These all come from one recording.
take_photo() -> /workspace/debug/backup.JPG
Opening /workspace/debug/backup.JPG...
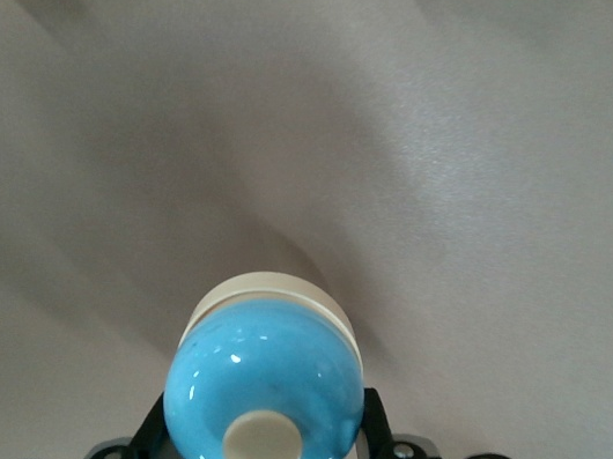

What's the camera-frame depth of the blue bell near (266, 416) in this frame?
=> ~10.9 centimeters
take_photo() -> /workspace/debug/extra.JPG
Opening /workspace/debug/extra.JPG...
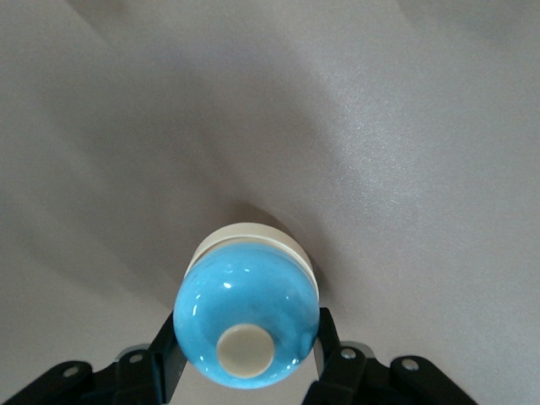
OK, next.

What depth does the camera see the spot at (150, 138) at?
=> ~14.9 centimeters
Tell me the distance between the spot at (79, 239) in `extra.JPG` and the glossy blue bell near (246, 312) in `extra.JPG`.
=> ~10.2 centimeters
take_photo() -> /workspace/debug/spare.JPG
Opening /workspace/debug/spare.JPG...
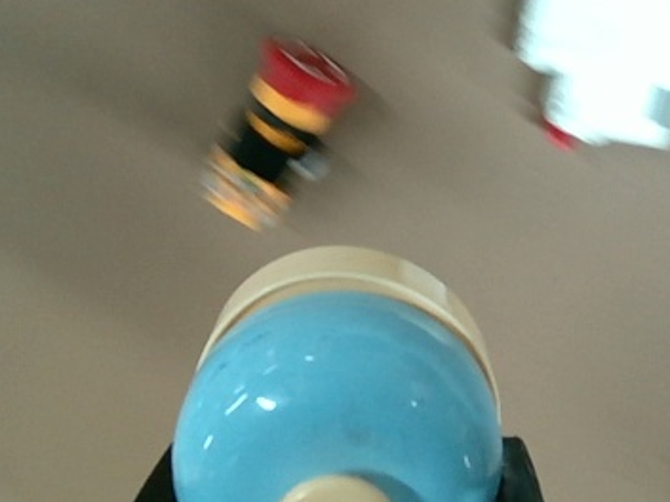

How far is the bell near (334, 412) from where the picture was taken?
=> ~11.9 centimeters
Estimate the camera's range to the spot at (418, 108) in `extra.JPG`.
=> ~14.3 centimeters
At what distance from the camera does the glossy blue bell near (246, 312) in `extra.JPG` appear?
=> ~11.2 centimeters
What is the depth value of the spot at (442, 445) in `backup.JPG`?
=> ~19.3 centimeters
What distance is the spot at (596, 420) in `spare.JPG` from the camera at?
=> ~36.4 centimeters
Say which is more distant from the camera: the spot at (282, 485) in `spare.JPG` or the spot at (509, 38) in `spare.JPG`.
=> the spot at (509, 38) in `spare.JPG`
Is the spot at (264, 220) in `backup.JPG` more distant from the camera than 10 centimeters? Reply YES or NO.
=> YES
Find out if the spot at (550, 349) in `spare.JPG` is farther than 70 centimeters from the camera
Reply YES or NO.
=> NO
